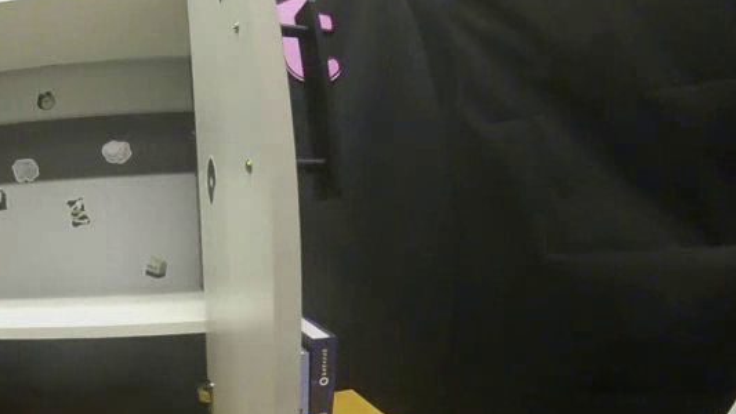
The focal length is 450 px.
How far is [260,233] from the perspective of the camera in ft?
0.799

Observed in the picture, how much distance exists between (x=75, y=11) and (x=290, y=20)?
681mm

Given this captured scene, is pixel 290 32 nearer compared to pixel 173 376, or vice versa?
pixel 290 32

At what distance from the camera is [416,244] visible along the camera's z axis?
1.133 meters

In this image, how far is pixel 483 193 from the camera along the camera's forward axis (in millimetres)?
1134

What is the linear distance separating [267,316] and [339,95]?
3.052ft

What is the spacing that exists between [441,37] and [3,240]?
1242 mm

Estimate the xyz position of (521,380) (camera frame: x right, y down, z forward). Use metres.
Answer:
(0.434, 0.456, 1.014)

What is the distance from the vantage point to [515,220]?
3.520 feet

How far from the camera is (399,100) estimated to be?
115.9 cm

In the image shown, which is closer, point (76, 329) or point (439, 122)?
point (76, 329)

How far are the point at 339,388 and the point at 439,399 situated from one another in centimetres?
32.7

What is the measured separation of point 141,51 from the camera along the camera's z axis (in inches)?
25.43

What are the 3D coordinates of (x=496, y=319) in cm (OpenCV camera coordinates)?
(35.2, 30.2, 108.6)

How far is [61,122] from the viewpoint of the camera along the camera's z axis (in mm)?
609

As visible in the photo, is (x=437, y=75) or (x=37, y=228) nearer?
(x=37, y=228)

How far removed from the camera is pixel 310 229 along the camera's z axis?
1012mm

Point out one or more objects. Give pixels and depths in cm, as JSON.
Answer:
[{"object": "small box", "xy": [318, 374], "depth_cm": 63.6}]
